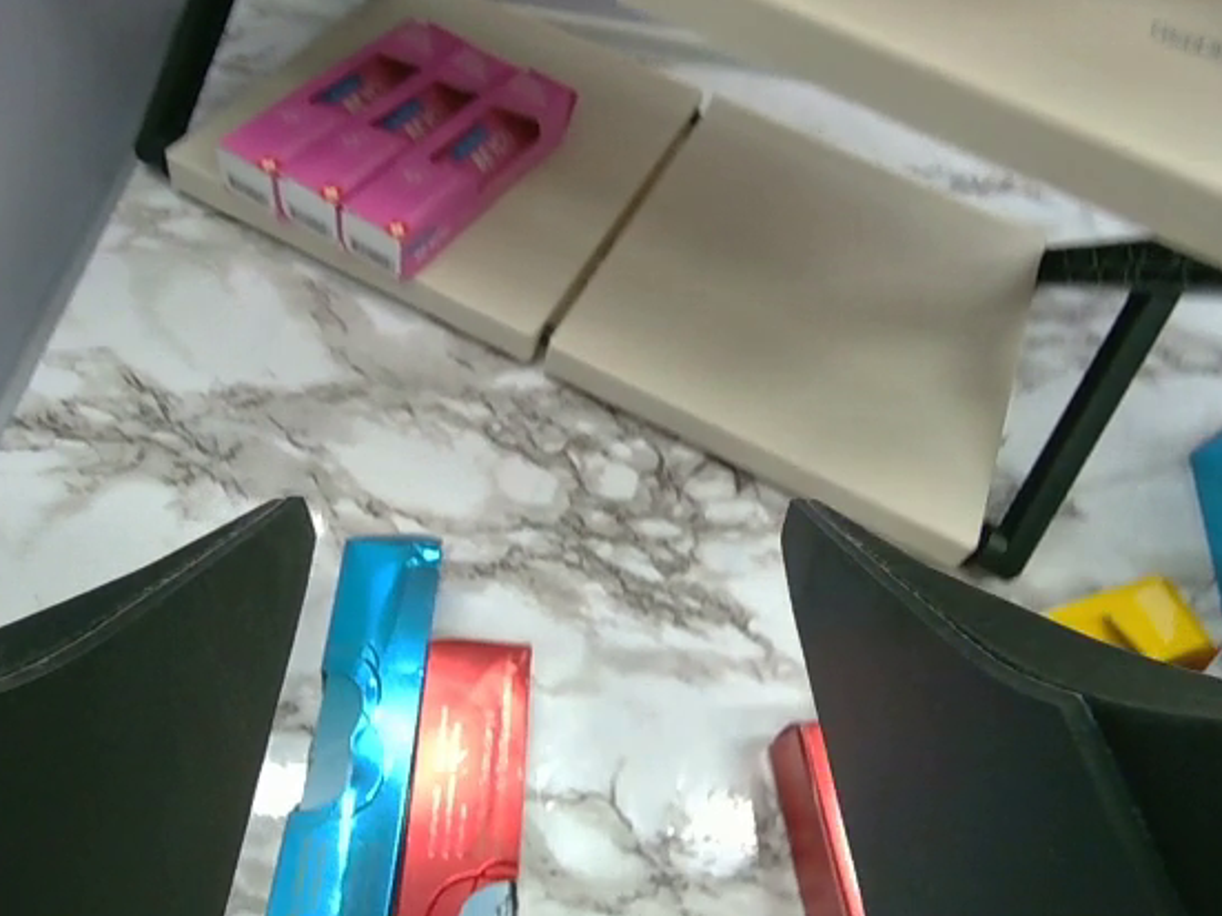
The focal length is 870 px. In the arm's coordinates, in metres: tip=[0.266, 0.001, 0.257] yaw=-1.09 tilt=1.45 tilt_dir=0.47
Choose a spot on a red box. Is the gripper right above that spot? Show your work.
Red box: pixel (469, 764)
Going straight down, the gripper lands at: (488, 758)
Error right in the picture ≈ -0.007 m
Error up in the picture ≈ -0.002 m
Picture right, in the arm's axes = (cos(yaw), sin(yaw)) = (cos(-1.09), sin(-1.09)) = (0.462, -0.887)
Picture up, in the arm's axes = (-sin(yaw), cos(yaw)) = (0.887, 0.462)
Move = error right × picture right + error up × picture up = -0.007 × (0.462, -0.887) + (-0.002) × (0.887, 0.462) = (-0.005, 0.005) m
Target = tip + move = (0.266, 0.001) + (-0.005, 0.005) = (0.261, 0.006) m
Distance to move = √((-0.005)² + 0.005²) = 0.007 m
Lined up (within 0.02 m)? 0.007 < 0.02, so yes
